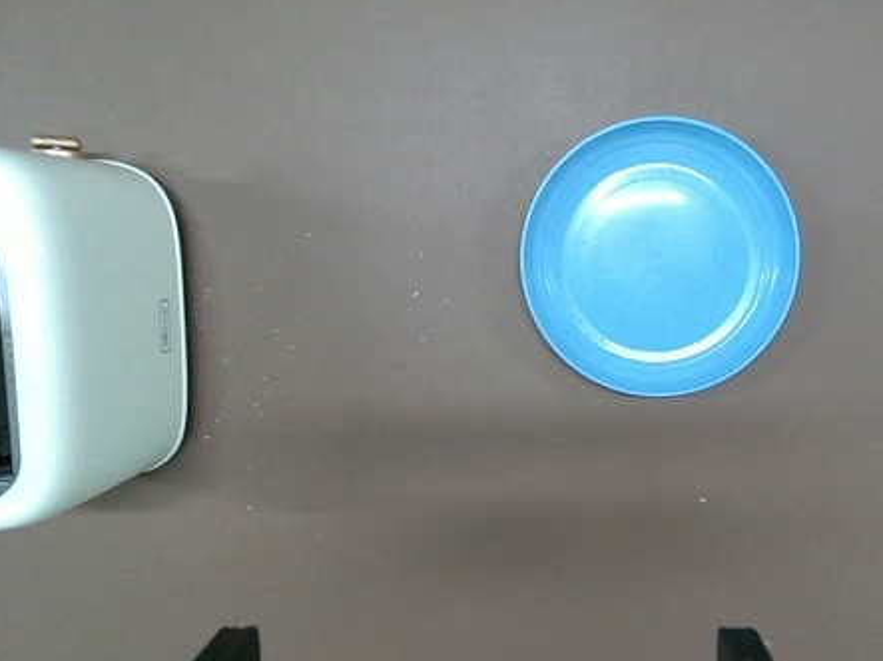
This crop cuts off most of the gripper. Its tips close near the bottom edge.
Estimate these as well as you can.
the toaster at (x=40, y=251) distance (gripper tips):
38.7 cm
the blue plate at (x=660, y=241) side relative to gripper (left/right):
Right
Image vertical correction to aim the gripper at the blue plate at (x=660, y=241):
Up
